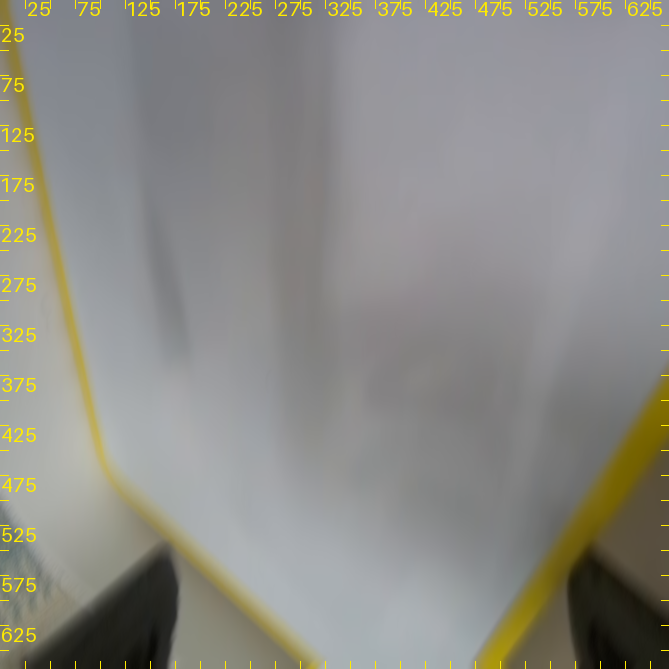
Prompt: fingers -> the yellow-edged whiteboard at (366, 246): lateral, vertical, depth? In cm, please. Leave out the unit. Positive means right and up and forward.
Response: -0.2, 6.8, 2.5

